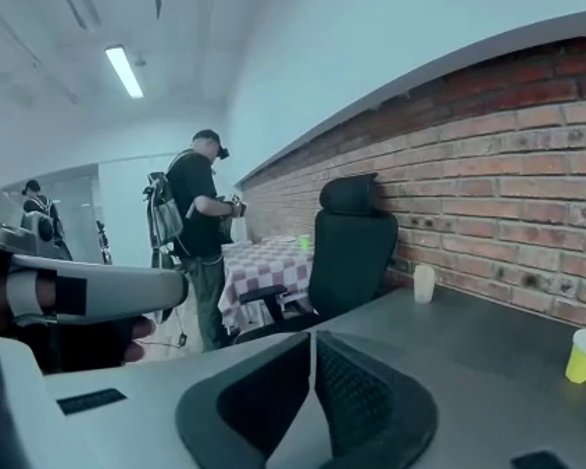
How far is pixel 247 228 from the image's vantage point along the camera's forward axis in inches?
136.88

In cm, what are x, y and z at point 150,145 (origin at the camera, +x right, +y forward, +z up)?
(-238.7, 300.9, 145.6)

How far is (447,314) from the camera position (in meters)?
0.433

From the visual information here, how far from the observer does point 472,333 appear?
34.2 cm

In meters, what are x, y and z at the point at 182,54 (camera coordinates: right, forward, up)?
(-1.426, 1.980, 2.203)

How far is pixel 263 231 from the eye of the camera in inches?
100.88

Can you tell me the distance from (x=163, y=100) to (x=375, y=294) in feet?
13.753

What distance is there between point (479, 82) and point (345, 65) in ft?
1.536

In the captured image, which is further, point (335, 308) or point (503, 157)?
point (335, 308)

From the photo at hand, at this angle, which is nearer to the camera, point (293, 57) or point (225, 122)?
point (293, 57)

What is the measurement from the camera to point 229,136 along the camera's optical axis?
3.119 metres

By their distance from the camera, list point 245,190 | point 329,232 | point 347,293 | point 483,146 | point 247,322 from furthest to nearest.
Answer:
point 245,190 → point 247,322 → point 329,232 → point 347,293 → point 483,146

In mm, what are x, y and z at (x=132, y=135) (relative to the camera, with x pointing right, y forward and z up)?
(-2696, 2872, 1611)

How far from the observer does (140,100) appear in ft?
9.179

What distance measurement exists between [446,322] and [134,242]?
13.140 feet

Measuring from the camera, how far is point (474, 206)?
453mm

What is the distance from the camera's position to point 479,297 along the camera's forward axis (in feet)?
1.500

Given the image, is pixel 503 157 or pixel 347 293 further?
pixel 347 293

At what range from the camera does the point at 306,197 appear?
138.7 centimetres

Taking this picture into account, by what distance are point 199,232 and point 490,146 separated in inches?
51.08

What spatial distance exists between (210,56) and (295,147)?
2.155 metres

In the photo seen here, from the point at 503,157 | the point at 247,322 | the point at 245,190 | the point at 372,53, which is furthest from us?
the point at 245,190

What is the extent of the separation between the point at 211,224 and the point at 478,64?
133.6 cm
